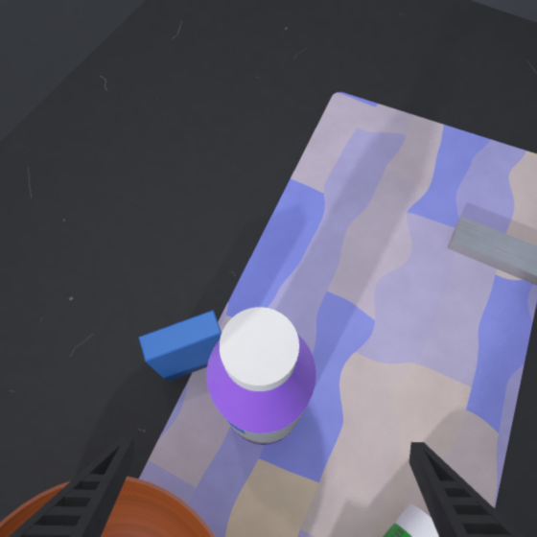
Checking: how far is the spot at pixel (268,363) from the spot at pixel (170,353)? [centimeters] About 12.1 cm
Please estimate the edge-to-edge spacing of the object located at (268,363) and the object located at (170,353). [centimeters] About 1.6 cm
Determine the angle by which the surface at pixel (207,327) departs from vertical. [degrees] About 90°
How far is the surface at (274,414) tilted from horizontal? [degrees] About 68°
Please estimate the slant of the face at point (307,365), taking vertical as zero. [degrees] About 22°
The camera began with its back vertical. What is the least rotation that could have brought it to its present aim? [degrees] About 66°
